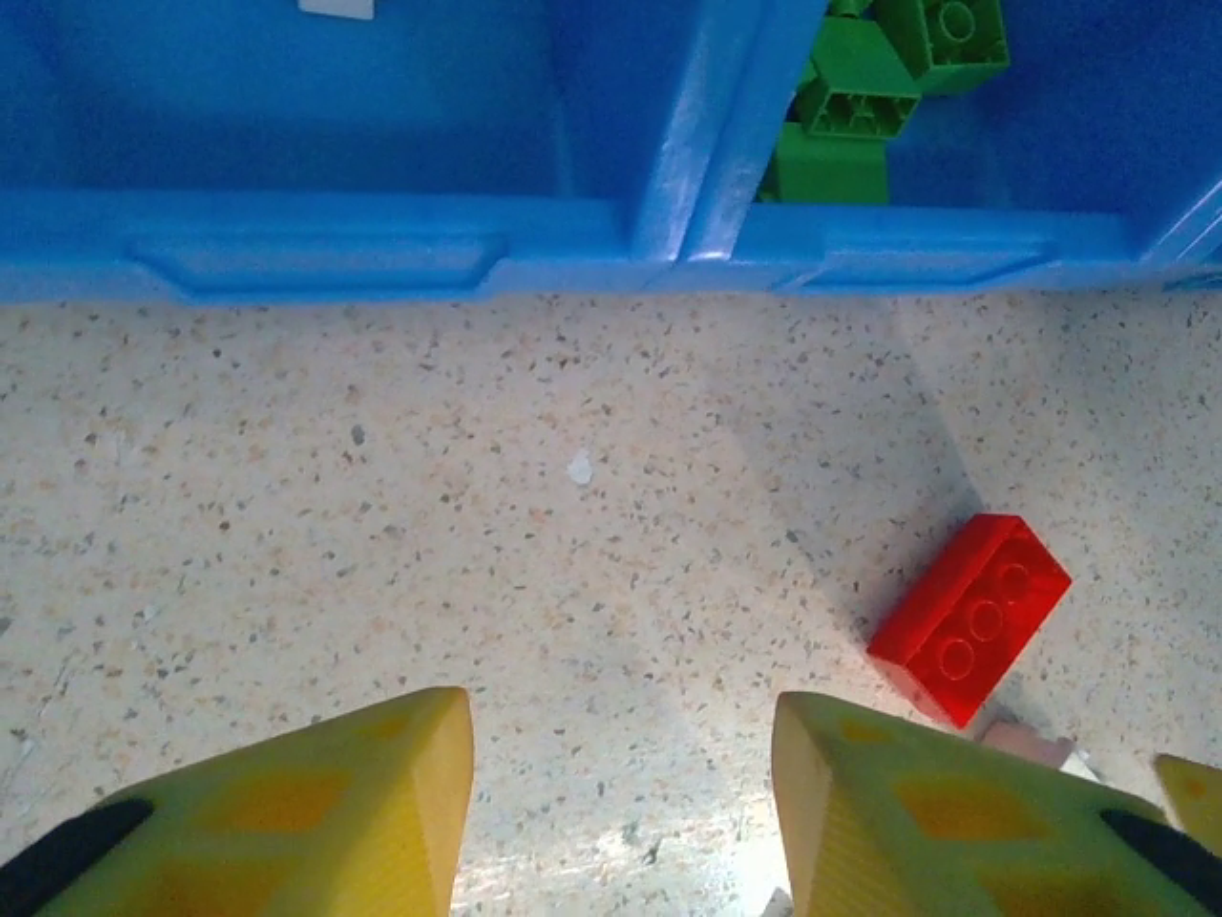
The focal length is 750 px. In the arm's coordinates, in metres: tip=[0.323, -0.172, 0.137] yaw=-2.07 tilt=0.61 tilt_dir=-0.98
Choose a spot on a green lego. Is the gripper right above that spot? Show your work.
Green lego: pixel (951, 46)
Going straight down, the gripper lands at: (487, 603)
Offset right in the image: about 0.140 m
Offset up in the image: about 0.173 m
Image right, in the arm's axes = (cos(yaw), sin(yaw)) = (cos(-2.07), sin(-2.07)) = (-0.479, -0.878)
Image up, in the arm's axes = (-sin(yaw), cos(yaw)) = (0.878, -0.479)
Move = offset right * image right + offset up * image up = 0.140 * (-0.479, -0.878) + 0.173 * (0.878, -0.479) = (0.085, -0.206) m
Goal = tip + move = (0.323, -0.172) + (0.085, -0.206) = (0.408, -0.378) m
Length of the move = sqrt(0.085^2 + (-0.206)^2) = 0.223 m
Lined up (within 0.02 m)? 0.223 >= 0.02, so no
